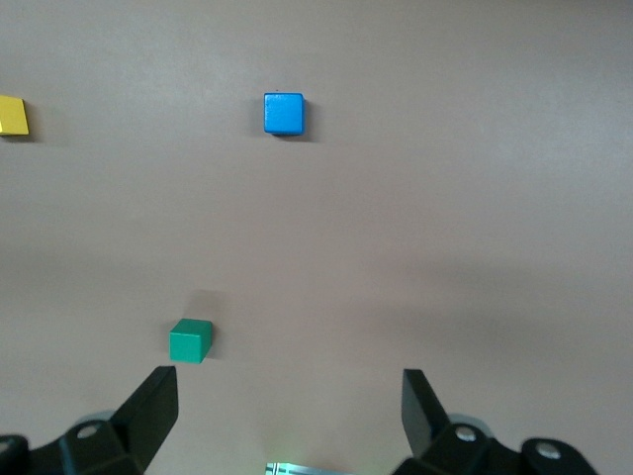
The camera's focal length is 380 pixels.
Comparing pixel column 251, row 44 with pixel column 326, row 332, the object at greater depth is pixel column 326, row 332.
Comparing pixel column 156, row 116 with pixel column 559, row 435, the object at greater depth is pixel column 559, row 435.
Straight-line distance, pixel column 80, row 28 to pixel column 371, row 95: 41.4 centimetres.
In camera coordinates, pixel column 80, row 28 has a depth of 52.6 centimetres.
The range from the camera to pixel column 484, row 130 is 53.8 centimetres.
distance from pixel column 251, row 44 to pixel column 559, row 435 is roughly 79.2 centimetres
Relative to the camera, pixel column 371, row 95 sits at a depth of 53.3 centimetres.
